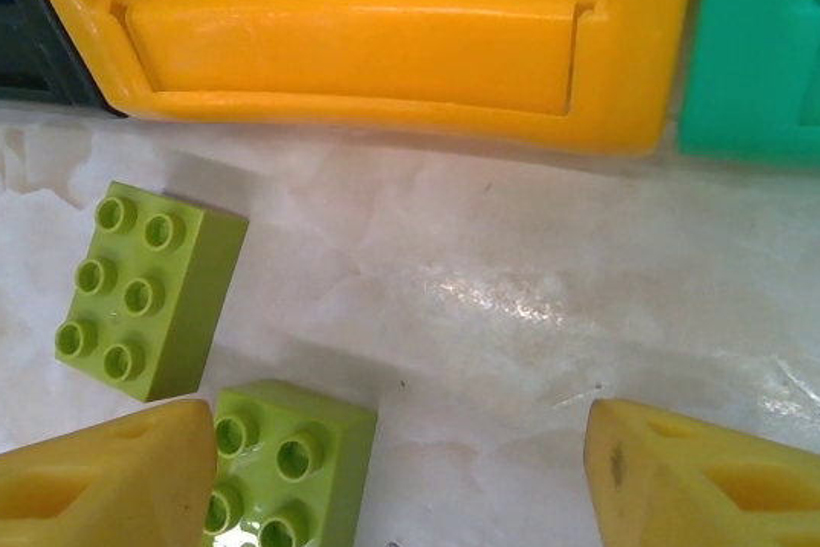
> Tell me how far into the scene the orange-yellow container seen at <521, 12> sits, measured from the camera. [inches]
Depth: 3.8 inches.
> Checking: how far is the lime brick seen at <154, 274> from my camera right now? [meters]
About 0.146 meters from the camera.
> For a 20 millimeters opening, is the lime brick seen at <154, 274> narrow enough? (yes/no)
No.
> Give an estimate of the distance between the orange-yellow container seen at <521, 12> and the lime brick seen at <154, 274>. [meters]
It comes to 0.105 meters.
